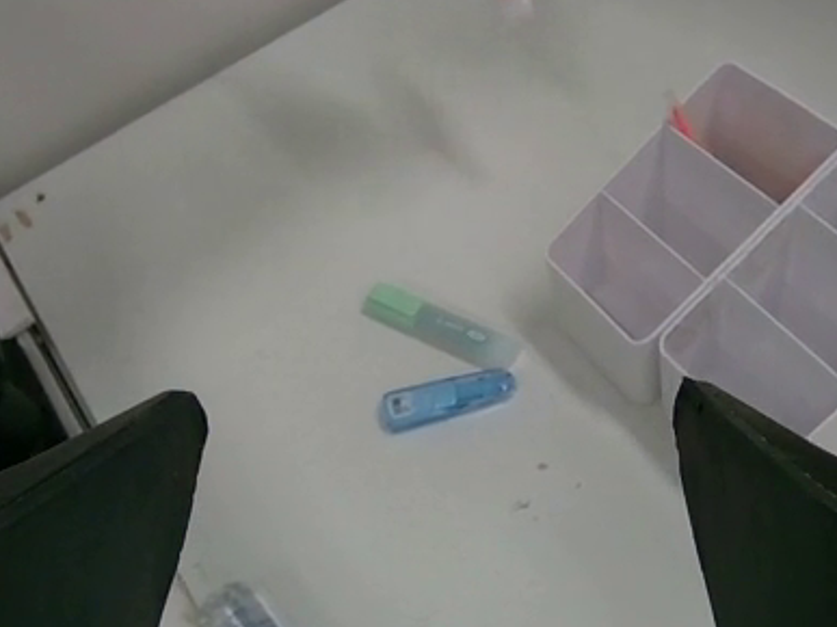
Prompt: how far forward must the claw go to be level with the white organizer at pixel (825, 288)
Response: ~21.9 centimeters

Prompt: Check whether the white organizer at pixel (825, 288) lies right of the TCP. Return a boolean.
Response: true

